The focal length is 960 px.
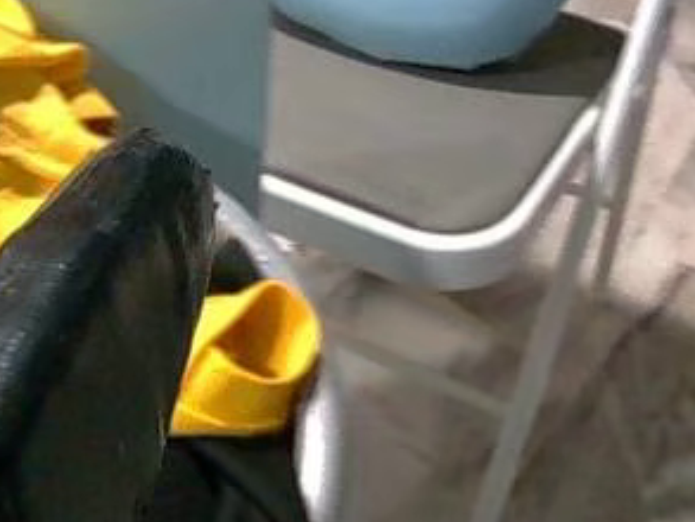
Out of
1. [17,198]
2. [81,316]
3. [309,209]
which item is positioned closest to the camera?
[81,316]

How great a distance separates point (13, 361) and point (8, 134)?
34.3 centimetres

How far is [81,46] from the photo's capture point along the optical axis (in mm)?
462

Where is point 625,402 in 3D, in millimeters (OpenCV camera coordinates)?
(315, 161, 1072)

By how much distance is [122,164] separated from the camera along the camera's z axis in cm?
9.1

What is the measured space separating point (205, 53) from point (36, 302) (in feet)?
1.433

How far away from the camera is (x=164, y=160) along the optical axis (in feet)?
0.312

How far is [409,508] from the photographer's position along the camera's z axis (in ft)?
3.229

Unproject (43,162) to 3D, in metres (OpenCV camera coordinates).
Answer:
(-0.119, -0.039, 0.387)

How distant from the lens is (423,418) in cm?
106.1

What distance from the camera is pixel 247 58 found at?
49.9cm

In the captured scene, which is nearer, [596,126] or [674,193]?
[596,126]

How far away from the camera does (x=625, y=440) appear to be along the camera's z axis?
1.037 metres

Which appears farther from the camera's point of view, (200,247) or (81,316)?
(200,247)

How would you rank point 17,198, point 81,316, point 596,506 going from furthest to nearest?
point 596,506, point 17,198, point 81,316

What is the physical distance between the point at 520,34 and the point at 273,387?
523mm

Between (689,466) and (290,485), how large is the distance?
0.821 metres

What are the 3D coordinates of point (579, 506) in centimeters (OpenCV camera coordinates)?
(23.9, 25.2, 98.2)

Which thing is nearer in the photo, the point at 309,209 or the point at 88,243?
the point at 88,243

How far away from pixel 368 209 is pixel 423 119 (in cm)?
11.5

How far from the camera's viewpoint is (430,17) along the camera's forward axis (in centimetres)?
75.8

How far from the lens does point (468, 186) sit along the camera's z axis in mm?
687
